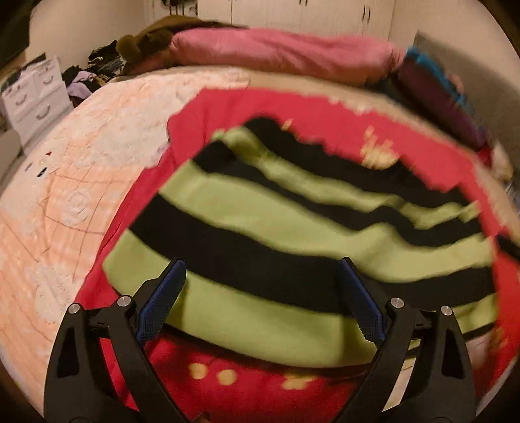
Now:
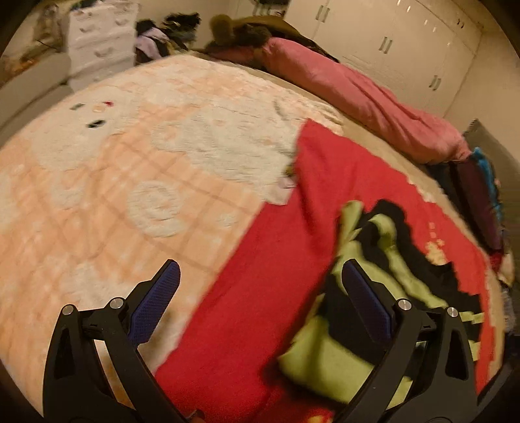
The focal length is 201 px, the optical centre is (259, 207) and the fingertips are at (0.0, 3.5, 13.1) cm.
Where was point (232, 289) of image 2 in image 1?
[110, 241]
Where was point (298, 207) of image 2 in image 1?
[169, 161]
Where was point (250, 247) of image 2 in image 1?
[126, 206]
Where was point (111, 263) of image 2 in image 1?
[53, 254]
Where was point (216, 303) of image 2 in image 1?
[100, 253]
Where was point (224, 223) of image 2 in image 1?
[114, 197]
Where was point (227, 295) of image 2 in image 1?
[106, 246]
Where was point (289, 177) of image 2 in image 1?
[169, 142]
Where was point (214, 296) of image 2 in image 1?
[100, 249]
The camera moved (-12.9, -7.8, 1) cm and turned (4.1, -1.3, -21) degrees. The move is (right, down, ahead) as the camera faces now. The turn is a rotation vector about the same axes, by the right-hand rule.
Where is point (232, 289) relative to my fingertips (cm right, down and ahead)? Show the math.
Same point in image 1: (110, 241)
Lens distortion: too large to triangulate
Estimated depth ≈ 15.3 cm
Right of the camera ≈ -2.3 cm
Down from the camera ≈ 6.7 cm
Offset = (right, down, depth) - fingertips = (-2.3, 6.7, 15.3) - (0.0, 3.5, 13.1) = (-2.3, 3.2, 2.2) cm
Between the fingers? no
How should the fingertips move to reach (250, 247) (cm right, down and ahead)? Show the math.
Same point in image 1: (126, 206)
Lens distortion: too large to triangulate
Estimated depth ≈ 18.6 cm
Right of the camera = (x - centre x) * depth / focal length = (250 - 259) * 18.6 / 201 = -0.8 cm
Down from the camera = (y - centre y) * depth / focal length = (247 - 207) * 18.6 / 201 = 3.7 cm
Offset = (right, down, depth) - fingertips = (-0.8, 3.7, 18.6) - (0.0, 3.5, 13.1) = (-0.8, 0.2, 5.5) cm
Between the fingers? no
